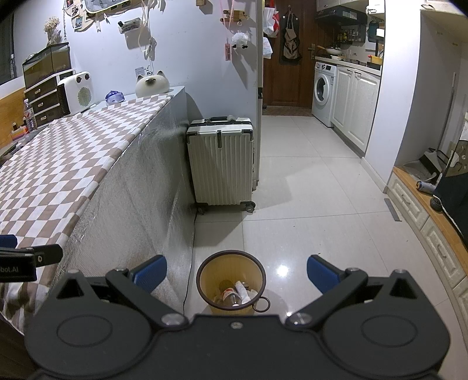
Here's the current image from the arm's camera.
Q: For the white suitcase, is its width over 60 centimeters?
A: no
Q: What is the true 3D distance from the bottle at <230, 297> to the white suitcase at <220, 144>? No need to be exact.
A: 72 centimeters
Q: Can you estimate how long the white suitcase is? No need to be exact.
A: 51 centimeters
Q: Quick one: the white suitcase or the bottle at <230, 297>, which is farther out from the camera?
A: the white suitcase
